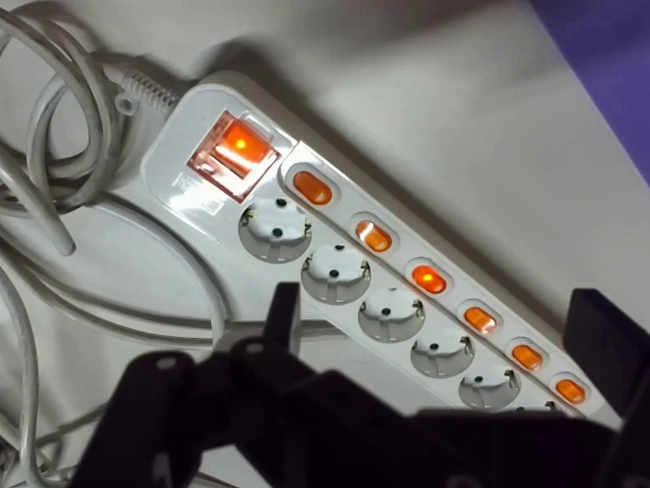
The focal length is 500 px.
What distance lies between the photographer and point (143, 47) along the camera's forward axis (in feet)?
0.860

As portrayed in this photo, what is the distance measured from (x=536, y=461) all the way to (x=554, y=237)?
24.4cm

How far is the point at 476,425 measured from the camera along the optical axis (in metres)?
0.092

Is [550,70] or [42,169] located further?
[42,169]

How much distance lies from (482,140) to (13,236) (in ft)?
0.954

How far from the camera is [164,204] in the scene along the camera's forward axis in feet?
0.846

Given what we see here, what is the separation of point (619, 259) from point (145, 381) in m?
0.299

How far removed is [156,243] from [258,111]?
12.5 centimetres

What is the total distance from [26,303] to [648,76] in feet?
1.308

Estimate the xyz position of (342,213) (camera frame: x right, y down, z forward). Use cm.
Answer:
(0.9, -1.6, 26.1)

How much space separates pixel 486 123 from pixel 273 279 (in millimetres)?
146

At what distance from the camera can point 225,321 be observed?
12.96 inches

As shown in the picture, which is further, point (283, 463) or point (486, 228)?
point (486, 228)

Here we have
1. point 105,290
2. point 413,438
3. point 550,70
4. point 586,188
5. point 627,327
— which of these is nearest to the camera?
point 413,438

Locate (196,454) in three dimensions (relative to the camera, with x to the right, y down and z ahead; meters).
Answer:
(-0.029, 0.048, 0.115)

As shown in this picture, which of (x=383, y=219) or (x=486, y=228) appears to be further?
(x=486, y=228)

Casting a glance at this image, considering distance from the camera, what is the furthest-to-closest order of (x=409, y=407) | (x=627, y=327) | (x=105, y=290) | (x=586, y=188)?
(x=409, y=407) > (x=105, y=290) > (x=586, y=188) > (x=627, y=327)

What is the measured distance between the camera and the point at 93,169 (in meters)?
0.275

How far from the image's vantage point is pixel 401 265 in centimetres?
27.4

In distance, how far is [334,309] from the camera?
28.7 cm

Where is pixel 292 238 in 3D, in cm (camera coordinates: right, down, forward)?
(-1.8, -0.3, 28.3)

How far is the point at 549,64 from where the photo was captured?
0.832ft

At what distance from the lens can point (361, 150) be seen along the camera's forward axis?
0.281 meters
